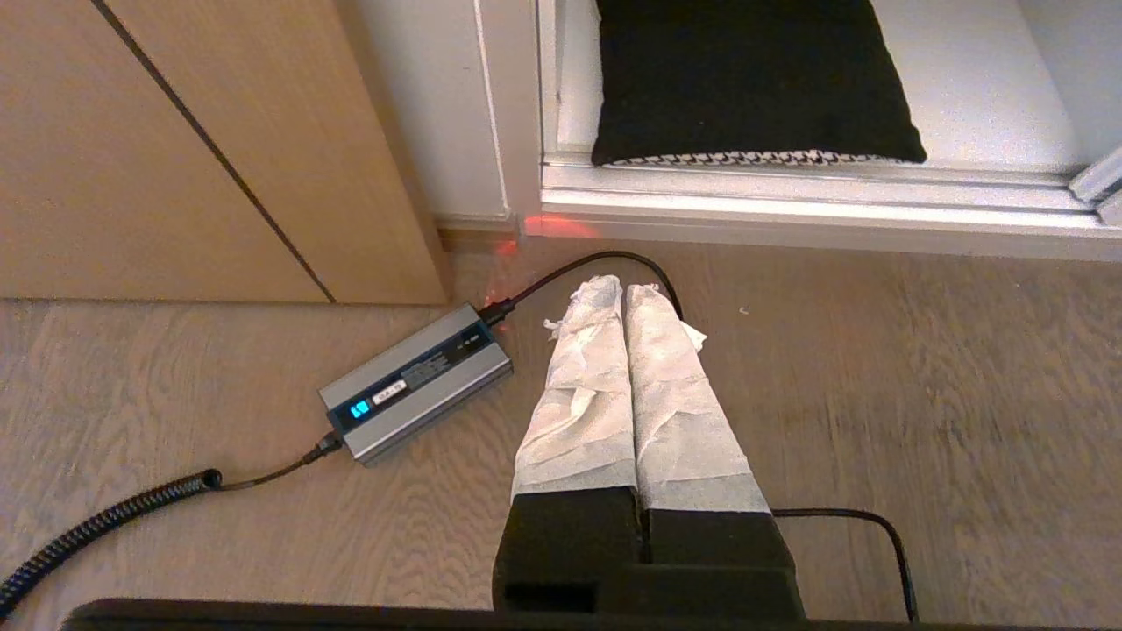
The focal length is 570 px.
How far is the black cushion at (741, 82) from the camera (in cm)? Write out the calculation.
True size ≈ 40.6 cm
Opposite edges: (603, 82), (899, 82)
Size in the image = 899 - 603 = 296 px
Distance from the camera = focal length · true size / size in the image = 570 · 40.6 / 296 = 78.2 cm
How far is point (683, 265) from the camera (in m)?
0.84
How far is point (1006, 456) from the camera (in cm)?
72.1
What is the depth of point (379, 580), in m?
0.66
